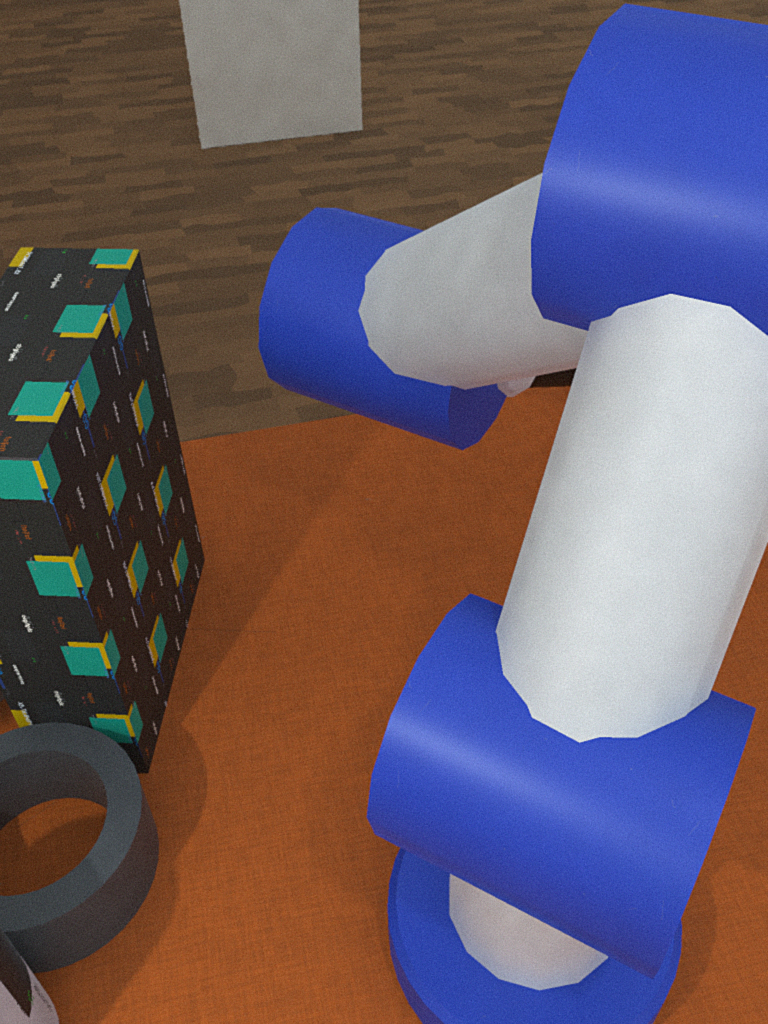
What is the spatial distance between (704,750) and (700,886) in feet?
0.687

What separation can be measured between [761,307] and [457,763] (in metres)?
0.177

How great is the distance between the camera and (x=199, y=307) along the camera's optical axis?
2329 millimetres

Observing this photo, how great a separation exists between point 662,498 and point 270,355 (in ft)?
0.884

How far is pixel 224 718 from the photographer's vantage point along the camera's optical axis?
22.32 inches

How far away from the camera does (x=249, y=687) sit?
1.910 feet

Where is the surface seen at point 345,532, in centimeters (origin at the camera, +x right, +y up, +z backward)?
(-2.7, -1.4, -67.4)

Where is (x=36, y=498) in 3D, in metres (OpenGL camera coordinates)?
(-0.141, 0.005, -0.394)

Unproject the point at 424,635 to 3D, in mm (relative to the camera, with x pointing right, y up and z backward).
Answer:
(25, -77, -608)

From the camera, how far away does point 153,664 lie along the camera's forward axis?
544mm

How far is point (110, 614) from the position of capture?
469 mm

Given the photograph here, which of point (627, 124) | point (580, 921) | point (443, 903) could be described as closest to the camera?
point (627, 124)

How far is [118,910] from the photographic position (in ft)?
1.535

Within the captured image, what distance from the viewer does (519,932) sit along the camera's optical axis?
389 millimetres

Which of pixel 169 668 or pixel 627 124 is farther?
pixel 169 668

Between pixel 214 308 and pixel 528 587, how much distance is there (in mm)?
2103

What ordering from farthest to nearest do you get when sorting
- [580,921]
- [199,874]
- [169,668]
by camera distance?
[169,668] > [199,874] > [580,921]

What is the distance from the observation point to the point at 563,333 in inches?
14.40

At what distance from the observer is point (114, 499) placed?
46.9cm

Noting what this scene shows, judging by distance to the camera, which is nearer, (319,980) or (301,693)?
(319,980)

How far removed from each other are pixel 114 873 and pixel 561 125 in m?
0.371

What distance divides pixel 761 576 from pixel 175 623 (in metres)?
0.378

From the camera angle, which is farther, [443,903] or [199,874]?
[199,874]
